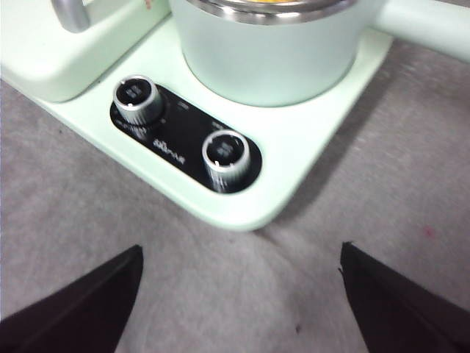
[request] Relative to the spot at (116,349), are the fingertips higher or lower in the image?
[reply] Higher.
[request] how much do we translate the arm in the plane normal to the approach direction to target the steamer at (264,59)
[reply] Right: 1.5 cm, up: 6.4 cm.
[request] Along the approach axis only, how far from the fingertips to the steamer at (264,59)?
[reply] 12.9 cm.
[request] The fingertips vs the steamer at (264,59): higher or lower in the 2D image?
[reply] Lower.
